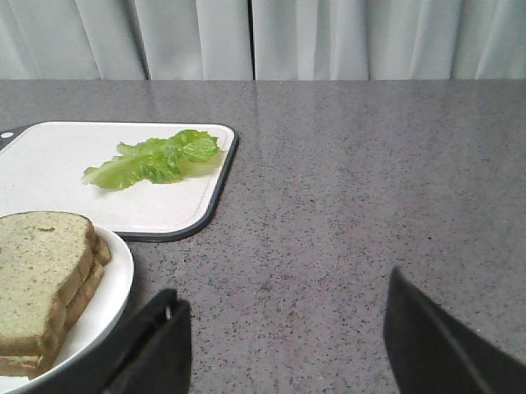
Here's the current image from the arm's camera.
Left or right: which way must the jaws travel to line up with the bread near [53, 254]?
Easy: left.

Report the distance the bread near [53, 254] lies ahead of the fingertips along the gripper's heading. Measure in inches.
About 8.3 in, forward only.

